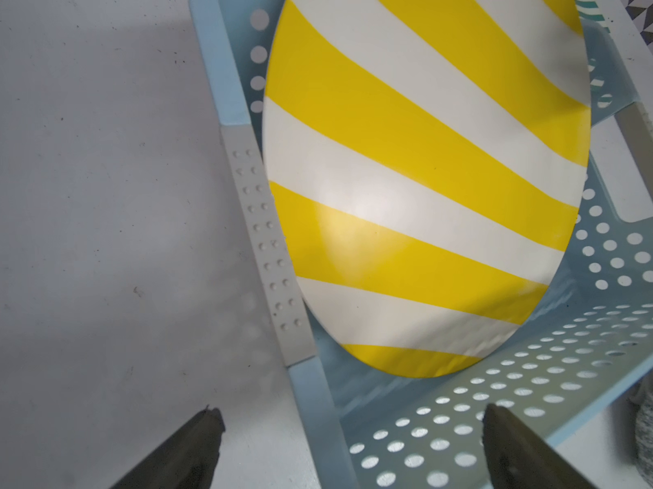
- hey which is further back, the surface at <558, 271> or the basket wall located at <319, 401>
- The surface at <558, 271>
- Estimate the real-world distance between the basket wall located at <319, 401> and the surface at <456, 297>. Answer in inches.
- 5.3 in
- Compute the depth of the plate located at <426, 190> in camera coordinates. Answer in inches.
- 6.5 in
